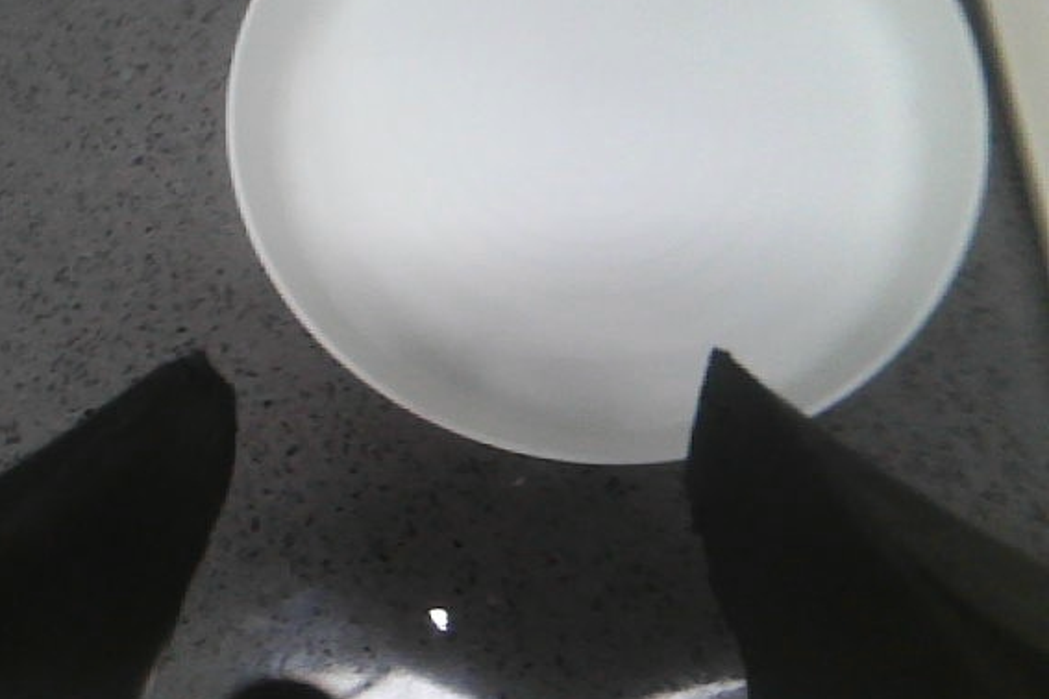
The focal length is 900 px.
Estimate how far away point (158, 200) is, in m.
0.253
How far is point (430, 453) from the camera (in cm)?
22.1
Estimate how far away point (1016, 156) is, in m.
0.231
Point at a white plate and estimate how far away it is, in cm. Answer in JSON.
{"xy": [605, 135], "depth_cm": 24.4}
